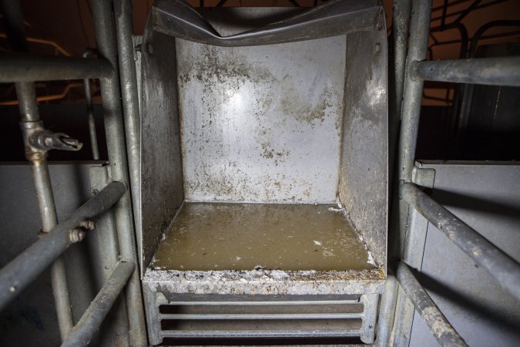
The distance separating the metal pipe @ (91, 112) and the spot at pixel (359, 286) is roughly 0.756 metres.
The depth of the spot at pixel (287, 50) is 1.147 metres.
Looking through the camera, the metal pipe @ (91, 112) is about 0.995 metres away.
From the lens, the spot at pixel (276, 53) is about 1.151 metres away.
